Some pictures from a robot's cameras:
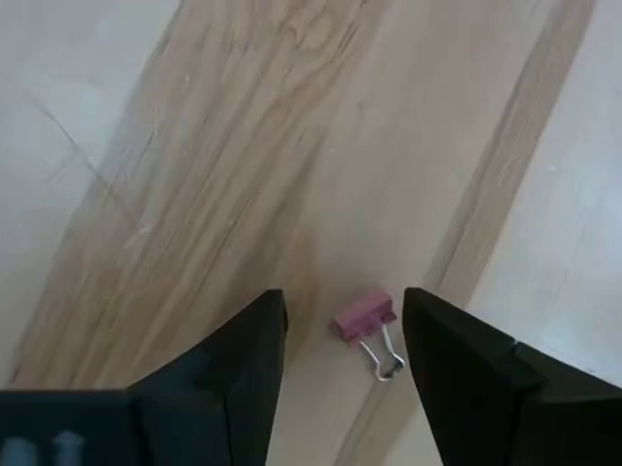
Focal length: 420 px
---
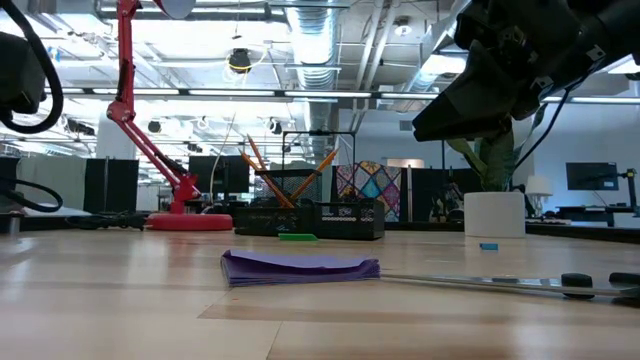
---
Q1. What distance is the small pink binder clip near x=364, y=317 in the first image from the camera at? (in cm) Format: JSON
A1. {"result_cm": 11.1}

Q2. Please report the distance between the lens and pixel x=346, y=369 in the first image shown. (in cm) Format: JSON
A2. {"result_cm": 11.2}

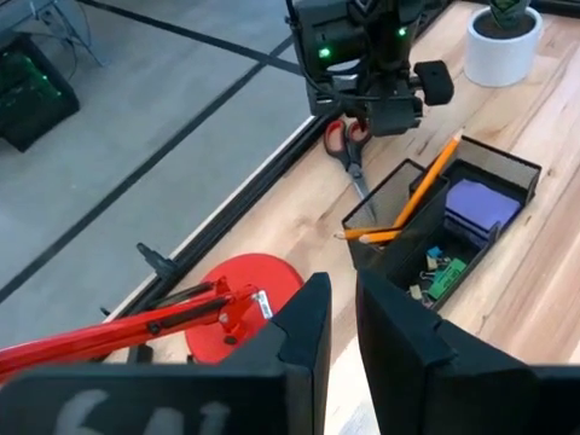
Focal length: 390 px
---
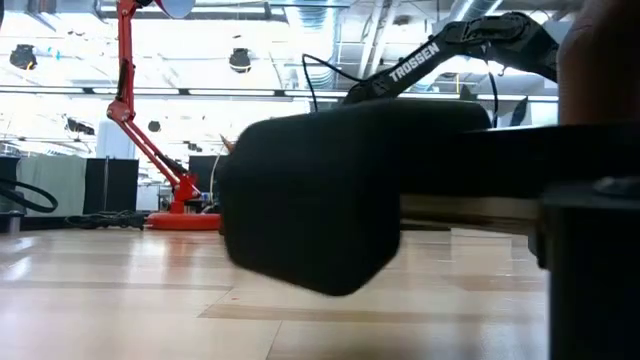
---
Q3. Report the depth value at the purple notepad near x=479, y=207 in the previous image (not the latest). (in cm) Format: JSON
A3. {"result_cm": 44.9}

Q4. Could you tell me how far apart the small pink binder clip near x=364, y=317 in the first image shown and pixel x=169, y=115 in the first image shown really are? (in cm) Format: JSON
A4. {"result_cm": 7.1}

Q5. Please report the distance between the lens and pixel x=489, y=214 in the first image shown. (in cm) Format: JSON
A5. {"result_cm": 12.0}

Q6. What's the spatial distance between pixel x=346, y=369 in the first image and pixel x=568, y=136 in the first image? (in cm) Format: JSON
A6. {"result_cm": 9.5}

